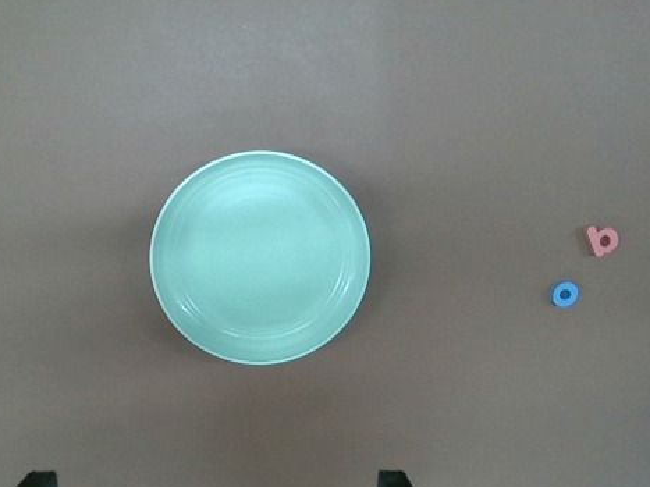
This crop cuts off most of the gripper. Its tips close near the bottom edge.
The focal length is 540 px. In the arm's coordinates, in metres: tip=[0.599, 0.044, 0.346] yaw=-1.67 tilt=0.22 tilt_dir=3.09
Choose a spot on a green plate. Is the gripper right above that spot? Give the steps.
Green plate: at (259, 244)
Going straight down, the gripper lands at: (237, 230)
Gap right in the picture ≈ 0.020 m
Gap up in the picture ≈ -0.014 m
Picture right, in the arm's axes = (cos(yaw), sin(yaw)) = (cos(-1.67), sin(-1.67)) = (-0.099, -0.995)
Picture up, in the arm's axes = (-sin(yaw), cos(yaw)) = (0.995, -0.099)
Move = gap right * picture right + gap up * picture up = 0.020 * (-0.099, -0.995) + (-0.014) * (0.995, -0.099) = (-0.016, -0.019) m
New position = tip + move = (0.599, 0.044) + (-0.016, -0.019) = (0.583, 0.025) m
Distance to move = sqrt((-0.016)^2 + (-0.019)^2) = 0.025 m
Lined up (within 0.02 m)? 0.025 >= 0.02, so no
